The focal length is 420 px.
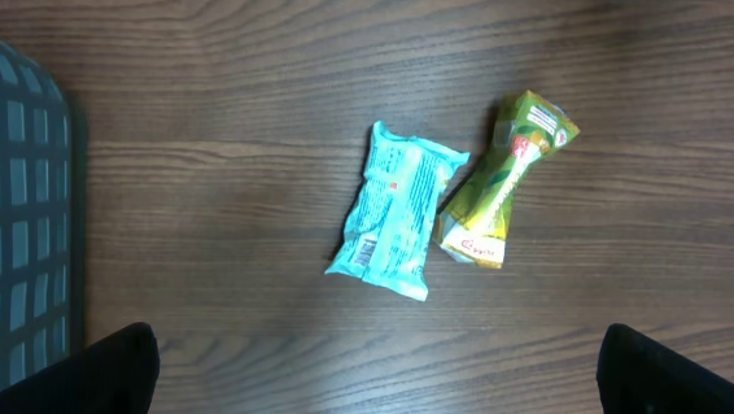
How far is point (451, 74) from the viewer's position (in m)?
0.349

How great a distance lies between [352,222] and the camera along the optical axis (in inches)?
13.26

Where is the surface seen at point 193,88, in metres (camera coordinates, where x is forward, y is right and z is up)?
(0.338, -0.140, 0.095)

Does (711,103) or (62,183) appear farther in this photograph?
(711,103)

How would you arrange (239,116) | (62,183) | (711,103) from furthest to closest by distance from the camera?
(711,103) > (239,116) > (62,183)

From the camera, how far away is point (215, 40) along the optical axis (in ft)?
1.104

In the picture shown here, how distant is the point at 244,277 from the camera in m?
0.352

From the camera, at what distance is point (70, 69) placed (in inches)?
13.07

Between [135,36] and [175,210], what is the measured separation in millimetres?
142

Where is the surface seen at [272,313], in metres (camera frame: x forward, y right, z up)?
(0.356, -0.079, -0.089)

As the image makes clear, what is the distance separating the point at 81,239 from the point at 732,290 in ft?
1.850

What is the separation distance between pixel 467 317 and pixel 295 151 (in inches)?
8.05

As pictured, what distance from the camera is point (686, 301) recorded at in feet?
1.238

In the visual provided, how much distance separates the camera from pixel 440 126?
0.352 m

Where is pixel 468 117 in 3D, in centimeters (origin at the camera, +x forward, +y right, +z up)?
(35.3, 8.6, 7.5)

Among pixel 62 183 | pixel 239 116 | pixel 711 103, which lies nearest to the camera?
pixel 62 183

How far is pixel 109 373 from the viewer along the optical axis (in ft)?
0.266

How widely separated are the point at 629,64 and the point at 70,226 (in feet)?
1.526

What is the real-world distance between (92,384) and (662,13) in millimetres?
460

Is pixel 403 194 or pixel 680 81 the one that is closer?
pixel 403 194

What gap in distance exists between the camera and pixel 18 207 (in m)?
0.241

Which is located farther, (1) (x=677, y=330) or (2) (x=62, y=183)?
(1) (x=677, y=330)

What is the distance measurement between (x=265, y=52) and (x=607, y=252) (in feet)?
1.114
